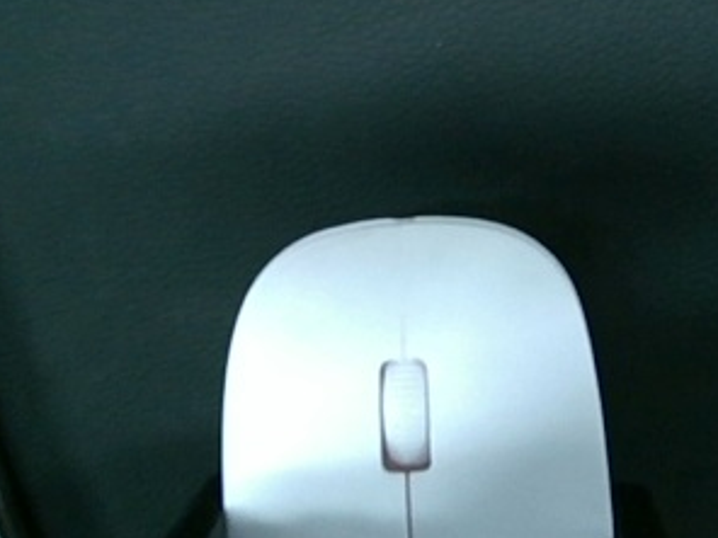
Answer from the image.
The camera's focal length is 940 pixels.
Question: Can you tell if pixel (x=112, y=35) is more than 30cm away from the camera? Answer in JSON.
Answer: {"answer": false}

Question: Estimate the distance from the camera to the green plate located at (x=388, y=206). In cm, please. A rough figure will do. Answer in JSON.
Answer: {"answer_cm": null}

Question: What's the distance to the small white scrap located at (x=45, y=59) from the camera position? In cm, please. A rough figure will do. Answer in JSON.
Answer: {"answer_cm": null}

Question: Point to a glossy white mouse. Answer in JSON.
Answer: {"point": [411, 461]}

